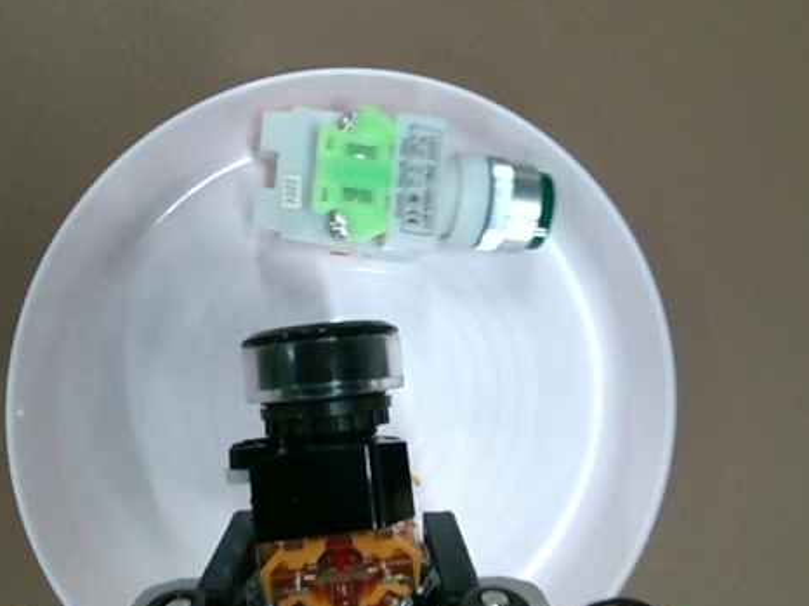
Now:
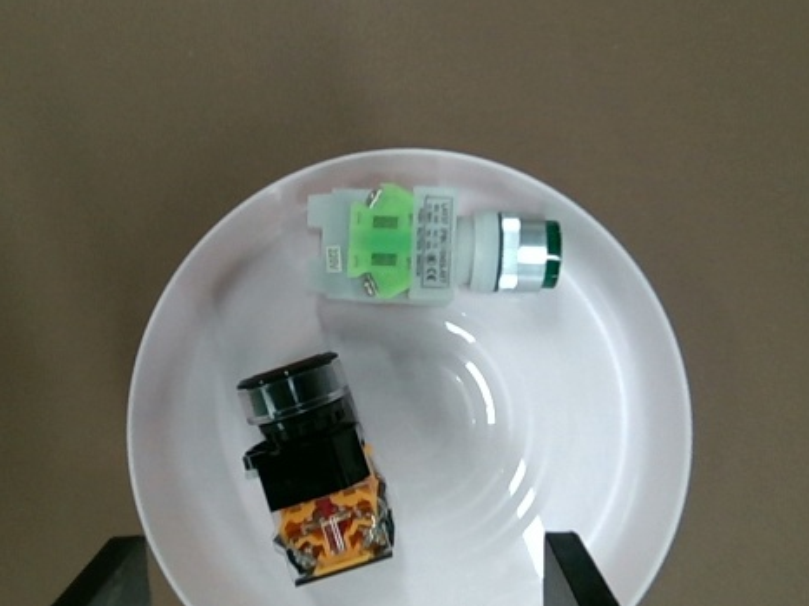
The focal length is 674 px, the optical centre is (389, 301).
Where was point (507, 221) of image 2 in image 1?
[498, 166]
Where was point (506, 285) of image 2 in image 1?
[489, 241]
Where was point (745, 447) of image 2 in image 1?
[706, 432]
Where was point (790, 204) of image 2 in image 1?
[757, 184]
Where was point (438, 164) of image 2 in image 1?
[419, 93]
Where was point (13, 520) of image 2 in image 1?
out of view
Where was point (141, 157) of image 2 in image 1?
[36, 43]
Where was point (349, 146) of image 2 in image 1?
[307, 65]
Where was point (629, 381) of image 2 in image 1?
[603, 357]
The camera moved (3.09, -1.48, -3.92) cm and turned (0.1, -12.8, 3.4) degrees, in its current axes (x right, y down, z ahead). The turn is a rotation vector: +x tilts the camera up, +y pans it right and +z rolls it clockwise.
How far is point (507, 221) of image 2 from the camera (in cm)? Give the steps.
Match in image 1: (498, 166)
Lens distortion: small
Corrected for the turn = (498, 166) rotated by (-0.1, 12.8, -3.4) degrees = (652, 147)
Parallax in x = 652 - 507 = 145 px
Pixels from centre = 652 - 389 = 263 px
Depth = (focal length * move right - pixels from centre * move ahead) / parallax = (674 * 3.09 - 263 * (-3.92)) / 145 = (2082.66 - (-1030.96)) / 145 = 3113.62 / 145 = 21.5 cm
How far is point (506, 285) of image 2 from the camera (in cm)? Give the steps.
Match in image 1: (489, 241)
Lens distortion: small
Corrected for the turn = (489, 241) rotated by (-0.1, 12.8, -3.4) degrees = (647, 228)
Parallax in x = 647 - 506 = 141 px
Pixels from centre = 647 - 389 = 258 px
Depth = (focal length * move right - pixels from centre * move ahead) / parallax = (674 * 3.09 - 258 * (-3.92)) / 141 = (2082.66 - (-1011.36)) / 141 = 3094.02 / 141 = 21.9 cm
